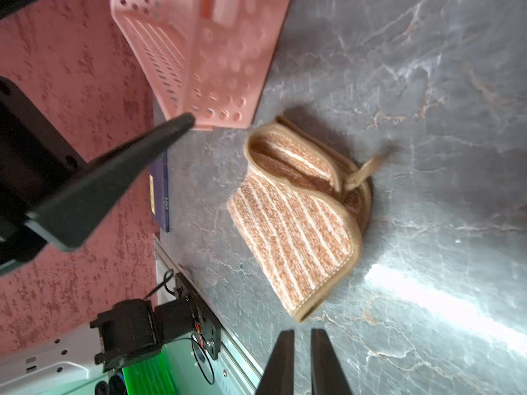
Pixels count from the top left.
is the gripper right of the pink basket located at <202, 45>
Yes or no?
yes
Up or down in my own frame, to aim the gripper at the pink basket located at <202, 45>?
up
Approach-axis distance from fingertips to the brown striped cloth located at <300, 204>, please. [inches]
4.8 inches
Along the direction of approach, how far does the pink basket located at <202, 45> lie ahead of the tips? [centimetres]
16.3 centimetres
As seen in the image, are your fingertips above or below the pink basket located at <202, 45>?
below
